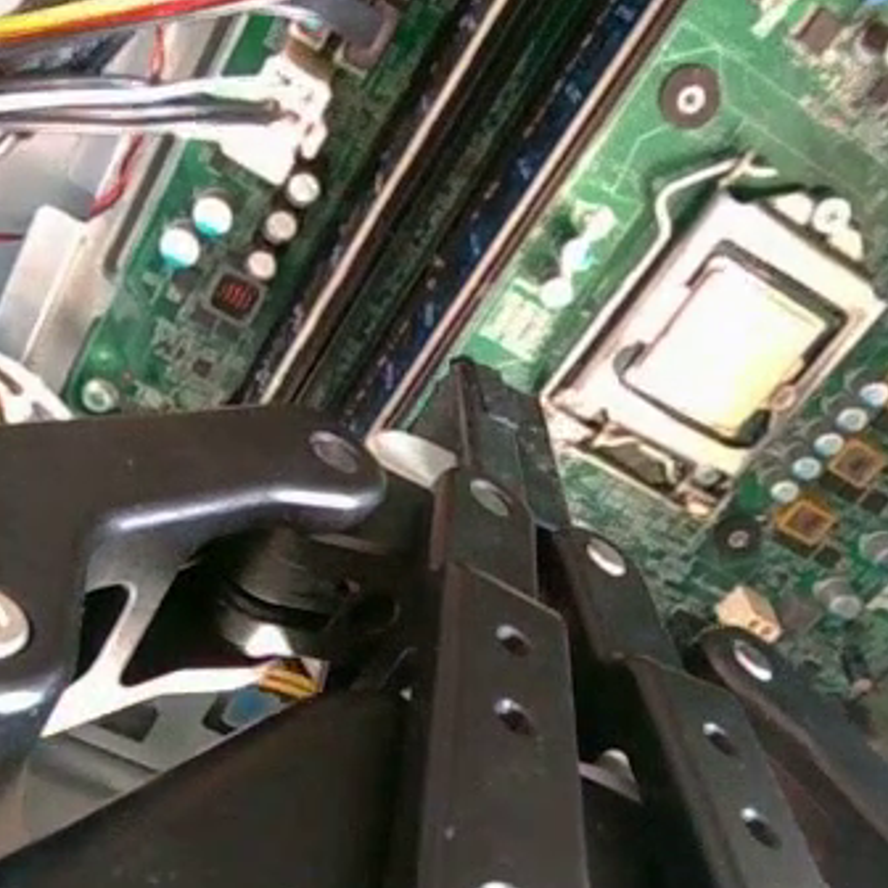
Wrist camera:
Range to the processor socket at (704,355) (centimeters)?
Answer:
22.5cm
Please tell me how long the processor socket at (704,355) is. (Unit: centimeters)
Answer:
6.6cm
